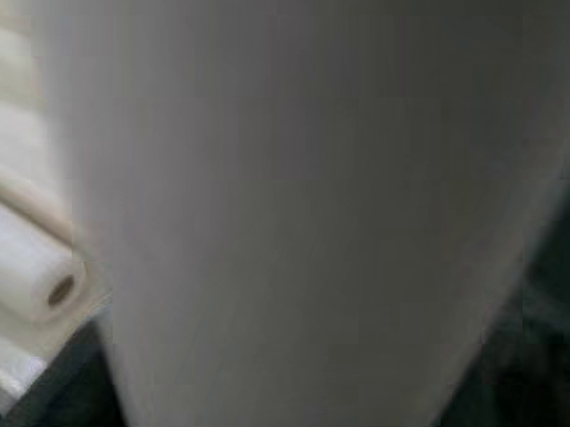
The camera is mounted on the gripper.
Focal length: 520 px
Between the spot at [167, 107] and the spot at [534, 371], how far is it? (in cm)
Estimated: 6.0 centimeters.
From the camera, how far is the spot at [350, 40]? (in cm)
3.4 centimeters or so.
closer to camera: the spot at [534, 371] or the spot at [377, 118]?
The spot at [377, 118], by the look of it.
Is the spot at [226, 100] less than 2 centimeters away from where the picture was taken?
no
